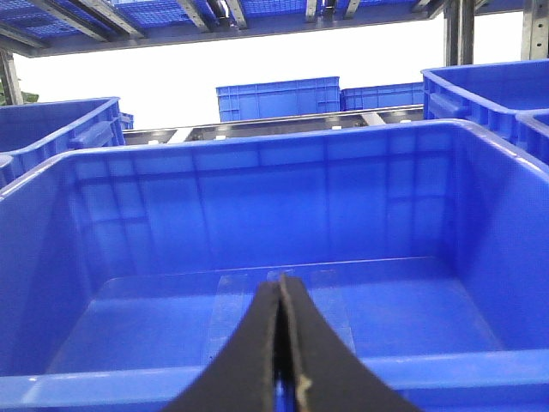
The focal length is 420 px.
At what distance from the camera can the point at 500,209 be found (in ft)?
1.159

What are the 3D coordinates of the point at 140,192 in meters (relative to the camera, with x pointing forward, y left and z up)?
(0.462, 0.144, 0.004)

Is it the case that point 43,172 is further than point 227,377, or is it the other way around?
point 43,172

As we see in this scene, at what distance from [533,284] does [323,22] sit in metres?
1.852

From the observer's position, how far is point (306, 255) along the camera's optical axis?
49.1cm

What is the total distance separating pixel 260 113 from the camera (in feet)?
4.876

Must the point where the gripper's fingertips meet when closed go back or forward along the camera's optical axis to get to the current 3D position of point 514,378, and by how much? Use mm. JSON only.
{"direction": "forward", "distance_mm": 52}

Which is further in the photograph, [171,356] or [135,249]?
[135,249]

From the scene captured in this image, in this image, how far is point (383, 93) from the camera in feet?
5.899

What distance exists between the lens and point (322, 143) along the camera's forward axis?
1.433ft

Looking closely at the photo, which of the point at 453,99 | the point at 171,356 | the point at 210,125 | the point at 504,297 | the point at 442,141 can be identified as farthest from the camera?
the point at 210,125

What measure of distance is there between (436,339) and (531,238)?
0.127 metres

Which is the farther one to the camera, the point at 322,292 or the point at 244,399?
the point at 322,292

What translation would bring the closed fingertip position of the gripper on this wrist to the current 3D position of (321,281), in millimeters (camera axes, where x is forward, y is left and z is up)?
(353, -52, -62)

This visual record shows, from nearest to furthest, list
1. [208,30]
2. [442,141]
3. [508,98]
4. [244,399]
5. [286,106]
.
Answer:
[244,399] → [442,141] → [508,98] → [286,106] → [208,30]

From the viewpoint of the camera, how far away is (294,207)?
0.466m

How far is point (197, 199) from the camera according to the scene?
1.522ft

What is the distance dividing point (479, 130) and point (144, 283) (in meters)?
0.390

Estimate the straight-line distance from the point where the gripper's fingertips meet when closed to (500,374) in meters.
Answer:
0.111

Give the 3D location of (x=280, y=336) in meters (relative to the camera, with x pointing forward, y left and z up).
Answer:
(0.092, -0.002, -0.031)

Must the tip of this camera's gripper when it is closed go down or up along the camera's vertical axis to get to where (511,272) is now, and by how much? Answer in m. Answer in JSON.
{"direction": "down", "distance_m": 0.029}

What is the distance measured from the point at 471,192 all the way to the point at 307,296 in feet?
1.169

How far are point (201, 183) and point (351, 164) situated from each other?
0.162 meters

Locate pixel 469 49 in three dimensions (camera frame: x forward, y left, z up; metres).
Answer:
(1.762, -0.818, 0.607)

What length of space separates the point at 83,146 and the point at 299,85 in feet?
3.287

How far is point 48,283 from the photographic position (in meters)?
0.396

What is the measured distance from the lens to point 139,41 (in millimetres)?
2008
